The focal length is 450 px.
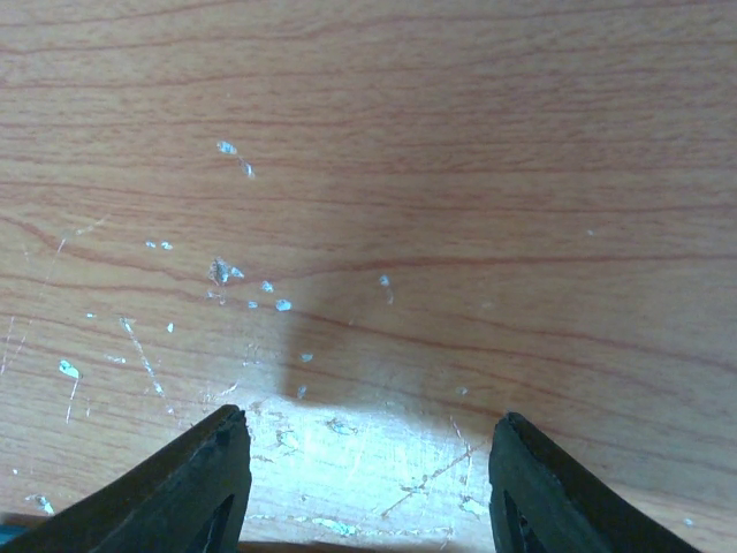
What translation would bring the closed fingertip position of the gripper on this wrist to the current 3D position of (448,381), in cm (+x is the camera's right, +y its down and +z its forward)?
(1.6, -1.0, 0.1)

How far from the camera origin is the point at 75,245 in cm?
11.1

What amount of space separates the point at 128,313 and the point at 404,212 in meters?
0.074

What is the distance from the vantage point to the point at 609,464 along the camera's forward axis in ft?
0.303

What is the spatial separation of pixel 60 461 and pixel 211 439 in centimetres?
8.6

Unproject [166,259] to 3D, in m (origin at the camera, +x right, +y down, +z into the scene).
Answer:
(-0.048, -0.003, 0.106)

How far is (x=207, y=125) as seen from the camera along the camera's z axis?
9.7 centimetres

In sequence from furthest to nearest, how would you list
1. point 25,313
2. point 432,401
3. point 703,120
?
point 25,313 → point 432,401 → point 703,120

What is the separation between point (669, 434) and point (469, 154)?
6.8 centimetres

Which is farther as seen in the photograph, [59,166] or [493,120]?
[59,166]

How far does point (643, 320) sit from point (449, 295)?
0.037 m

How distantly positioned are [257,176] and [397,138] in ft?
0.103

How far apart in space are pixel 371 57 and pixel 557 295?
0.194 ft

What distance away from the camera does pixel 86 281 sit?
0.113m

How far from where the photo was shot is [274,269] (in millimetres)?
101

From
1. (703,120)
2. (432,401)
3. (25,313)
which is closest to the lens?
(703,120)

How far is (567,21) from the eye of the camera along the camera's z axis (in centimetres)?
7.9

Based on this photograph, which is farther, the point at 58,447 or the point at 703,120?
the point at 58,447

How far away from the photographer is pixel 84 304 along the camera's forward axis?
0.114m

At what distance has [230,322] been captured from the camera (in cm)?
10.6

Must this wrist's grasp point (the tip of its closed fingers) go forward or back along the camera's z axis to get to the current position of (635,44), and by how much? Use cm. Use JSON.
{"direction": "back", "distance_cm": 1.9}

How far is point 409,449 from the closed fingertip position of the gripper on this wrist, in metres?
0.012

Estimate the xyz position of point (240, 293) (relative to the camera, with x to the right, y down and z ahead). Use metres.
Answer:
(-0.029, 0.004, 0.104)

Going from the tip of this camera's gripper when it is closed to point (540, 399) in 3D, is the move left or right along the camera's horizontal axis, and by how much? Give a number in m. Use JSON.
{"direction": "right", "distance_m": 0.034}

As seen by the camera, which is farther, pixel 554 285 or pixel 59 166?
pixel 59 166

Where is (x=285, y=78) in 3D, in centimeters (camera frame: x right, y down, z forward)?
(-1.7, -4.0, 9.2)

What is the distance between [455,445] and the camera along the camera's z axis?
9.9 cm
